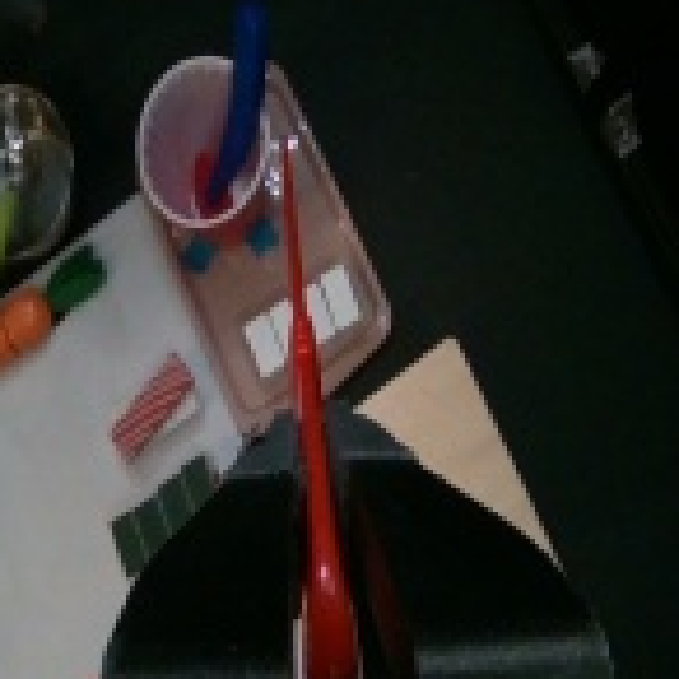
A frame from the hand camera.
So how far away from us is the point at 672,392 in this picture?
594 mm
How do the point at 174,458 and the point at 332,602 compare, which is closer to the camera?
the point at 332,602
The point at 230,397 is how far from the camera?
611 mm
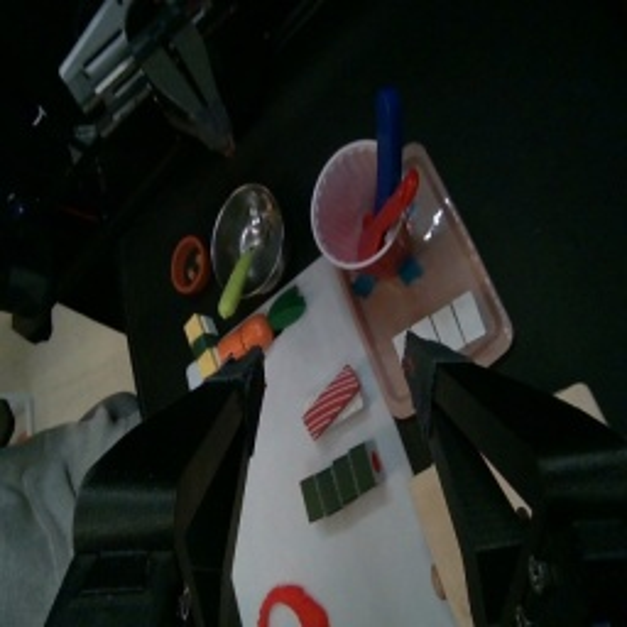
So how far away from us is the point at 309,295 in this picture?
518 mm
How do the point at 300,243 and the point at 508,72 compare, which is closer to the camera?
the point at 508,72
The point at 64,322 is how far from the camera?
2021 mm
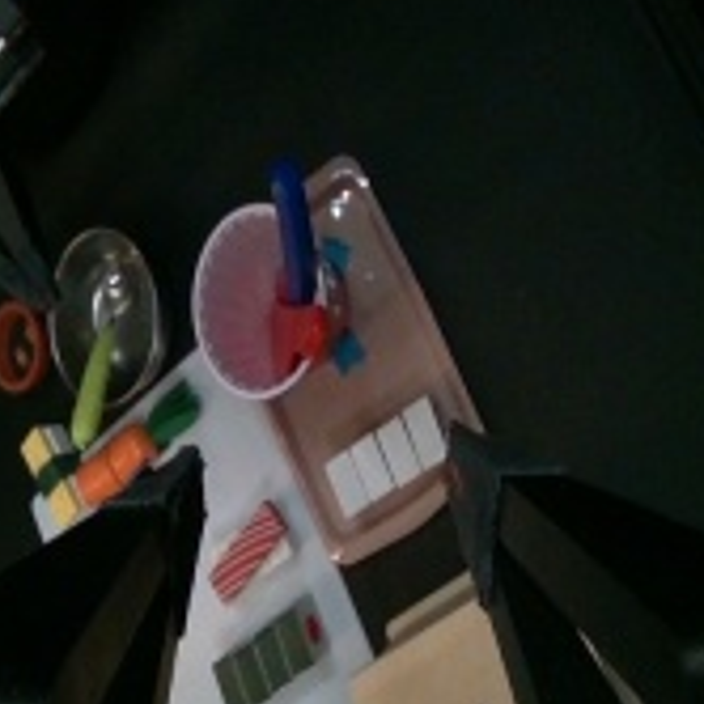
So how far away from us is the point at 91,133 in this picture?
636 mm
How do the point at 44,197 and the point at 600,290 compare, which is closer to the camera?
the point at 600,290
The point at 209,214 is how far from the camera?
594 mm
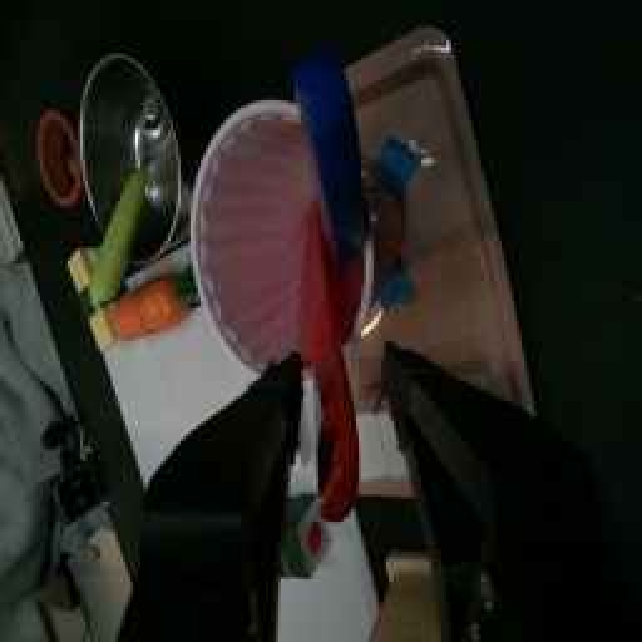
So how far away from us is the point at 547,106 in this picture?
216 mm
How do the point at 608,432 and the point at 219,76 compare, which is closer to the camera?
the point at 608,432
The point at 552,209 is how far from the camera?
224 mm
